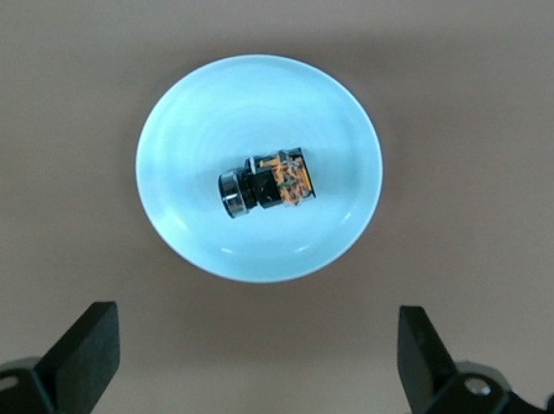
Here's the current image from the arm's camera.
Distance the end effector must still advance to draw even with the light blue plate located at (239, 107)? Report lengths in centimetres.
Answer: Approximately 20 cm.
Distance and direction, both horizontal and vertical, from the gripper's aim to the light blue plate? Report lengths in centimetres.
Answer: Left: 3 cm, up: 6 cm.
